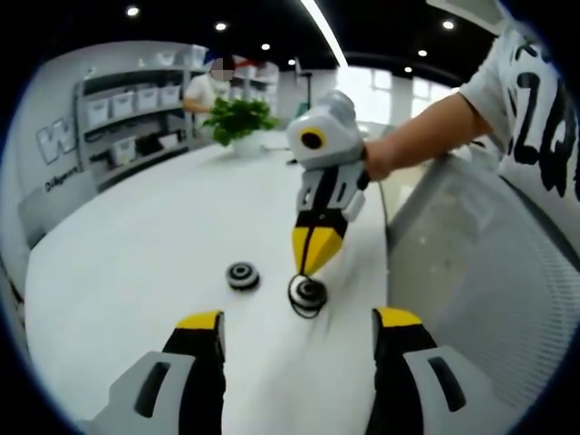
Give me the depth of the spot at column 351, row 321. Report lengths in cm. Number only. 19.5
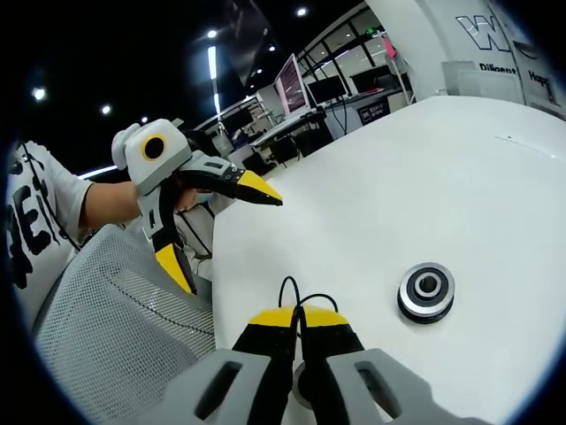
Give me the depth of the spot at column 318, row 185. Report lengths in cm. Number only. 34.6
